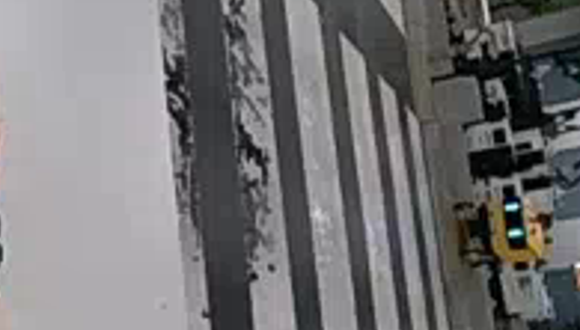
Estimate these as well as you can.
* **camera-nearest of the point at <379, 221> and the point at <197, 295>:** the point at <197, 295>
* **estimated depth of the point at <248, 242>:** 2.42 meters
* **the point at <290, 295> camera range:** 2.69 meters
* **the point at <260, 13> behind the point at <117, 221> (depth):** 2.55 meters
* **sensor-to-point at <254, 319> distance:** 2.34 meters
